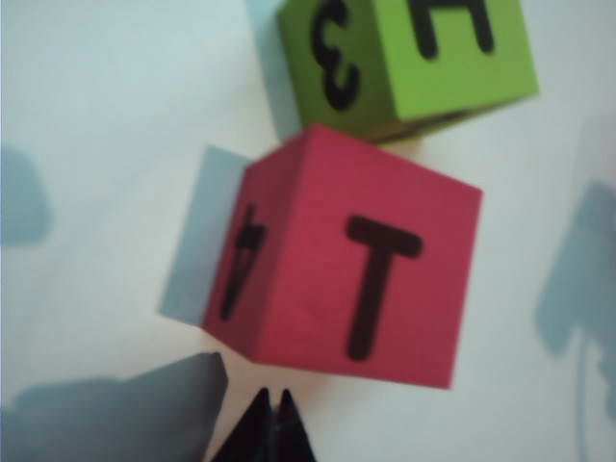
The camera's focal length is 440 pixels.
> If you read the image row by row starting at the bottom edge, which of the green block at (383,69) or the red block at (341,279) comes up first? Answer in JSON.
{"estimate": "the red block"}
> Compared with the green block at (383,69), does the red block at (341,279) have more room between it and the photo's top edge? Answer in JSON.
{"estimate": "yes"}
